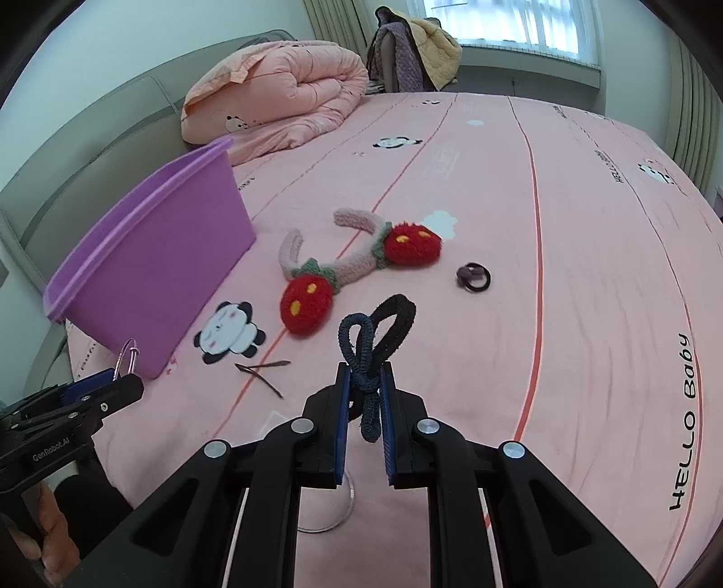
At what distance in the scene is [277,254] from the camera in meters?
0.40

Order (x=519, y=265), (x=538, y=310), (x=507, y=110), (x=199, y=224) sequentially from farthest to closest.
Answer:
(x=507, y=110), (x=199, y=224), (x=519, y=265), (x=538, y=310)

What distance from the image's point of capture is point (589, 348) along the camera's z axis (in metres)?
0.20

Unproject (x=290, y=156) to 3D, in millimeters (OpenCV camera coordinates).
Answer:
(-223, -461, 736)

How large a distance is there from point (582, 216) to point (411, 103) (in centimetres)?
98.7

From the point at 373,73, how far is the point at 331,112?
715mm

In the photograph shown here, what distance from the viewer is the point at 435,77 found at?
1154 mm

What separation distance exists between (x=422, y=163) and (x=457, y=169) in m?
0.08

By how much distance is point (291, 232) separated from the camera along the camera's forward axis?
0.39 meters

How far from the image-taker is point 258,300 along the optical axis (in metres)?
0.34

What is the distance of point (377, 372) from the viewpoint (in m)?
0.11

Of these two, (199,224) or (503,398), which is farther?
(199,224)

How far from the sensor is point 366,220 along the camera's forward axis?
375 millimetres

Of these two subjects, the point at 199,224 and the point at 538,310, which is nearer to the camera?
the point at 538,310

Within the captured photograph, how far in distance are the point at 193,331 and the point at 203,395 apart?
114mm

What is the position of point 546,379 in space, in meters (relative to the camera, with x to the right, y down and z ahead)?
(0.159, 0.061, 0.198)

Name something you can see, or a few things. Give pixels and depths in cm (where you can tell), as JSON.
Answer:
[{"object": "folded pink quilt", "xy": [280, 90], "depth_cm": 65.4}, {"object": "black hair tie", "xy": [400, 316]}, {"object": "bin", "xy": [149, 280], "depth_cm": 26.5}, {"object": "bangle", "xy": [124, 355]}, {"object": "dark blue hair tie", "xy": [357, 337]}]

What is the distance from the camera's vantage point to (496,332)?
0.24 meters
